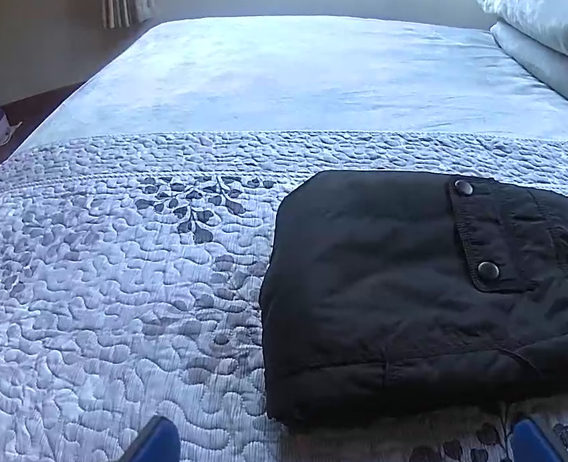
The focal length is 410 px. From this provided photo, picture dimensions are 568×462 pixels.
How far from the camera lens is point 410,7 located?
5.562ft

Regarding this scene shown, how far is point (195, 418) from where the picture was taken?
0.934 feet

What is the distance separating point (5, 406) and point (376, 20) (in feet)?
4.827

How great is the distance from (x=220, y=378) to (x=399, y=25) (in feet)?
4.347

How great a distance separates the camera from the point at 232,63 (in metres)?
0.961

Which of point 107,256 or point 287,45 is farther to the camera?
point 287,45

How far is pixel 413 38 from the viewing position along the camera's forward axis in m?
1.138

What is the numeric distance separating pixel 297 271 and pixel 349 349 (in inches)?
3.15

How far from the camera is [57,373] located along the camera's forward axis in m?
0.320

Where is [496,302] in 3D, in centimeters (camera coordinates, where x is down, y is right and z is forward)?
(5.0, 15.8, 27.4)

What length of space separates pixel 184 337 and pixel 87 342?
9.9 centimetres

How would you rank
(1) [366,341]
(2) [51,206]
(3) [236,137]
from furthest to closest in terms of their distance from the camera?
(3) [236,137], (2) [51,206], (1) [366,341]

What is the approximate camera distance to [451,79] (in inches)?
34.32

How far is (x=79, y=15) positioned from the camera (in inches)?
68.12

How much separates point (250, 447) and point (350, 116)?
23.67 inches

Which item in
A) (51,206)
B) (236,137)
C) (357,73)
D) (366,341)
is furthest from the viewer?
(357,73)

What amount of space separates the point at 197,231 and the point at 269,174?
5.70 inches

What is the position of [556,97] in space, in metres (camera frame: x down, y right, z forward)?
(-0.376, 0.661, 0.839)

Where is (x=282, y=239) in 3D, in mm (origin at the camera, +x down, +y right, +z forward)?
(7, -1, 347)

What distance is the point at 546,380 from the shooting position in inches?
9.26

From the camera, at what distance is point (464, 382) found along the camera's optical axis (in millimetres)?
228

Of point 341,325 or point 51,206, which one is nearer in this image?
point 341,325

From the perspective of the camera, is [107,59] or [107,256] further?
[107,59]
